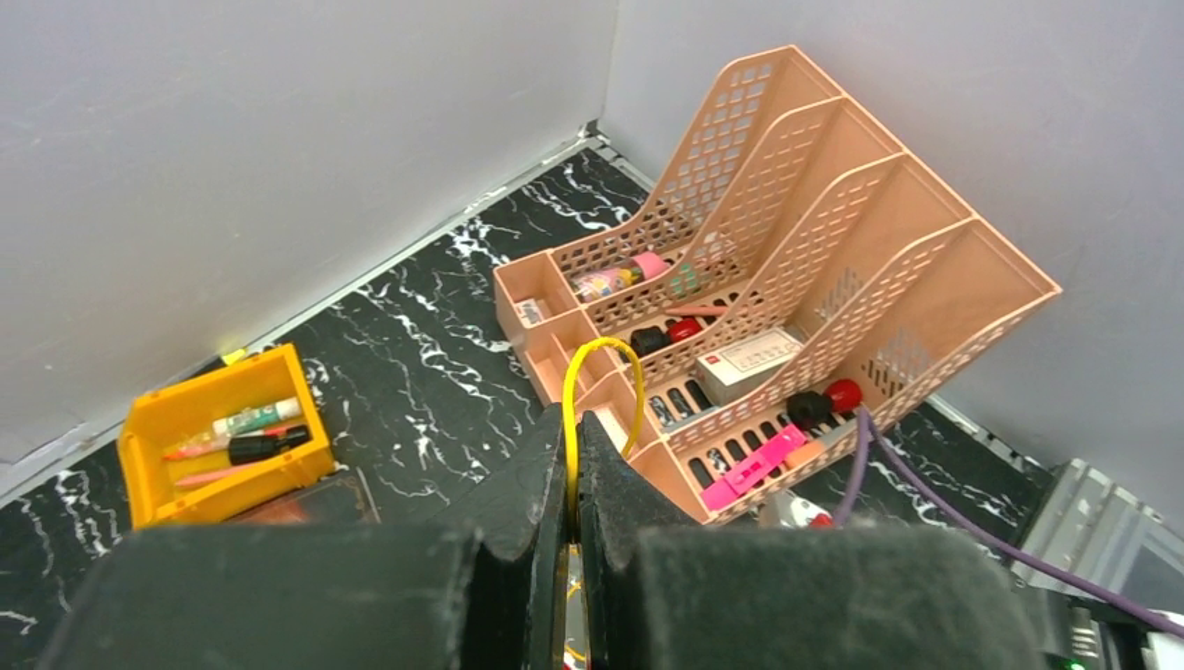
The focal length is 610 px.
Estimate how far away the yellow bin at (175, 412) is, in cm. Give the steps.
True size ≈ 18.5 cm
Edge pixels: (124, 478), (316, 410)
Size in the image = √((316 - 124)² + (478 - 410)²) = 204 px
Distance from the camera = focal length × true size / size in the image = 610 × 18.5 / 204 = 55.3 cm
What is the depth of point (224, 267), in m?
0.597
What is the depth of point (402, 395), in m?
0.647
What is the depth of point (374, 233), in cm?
71.9
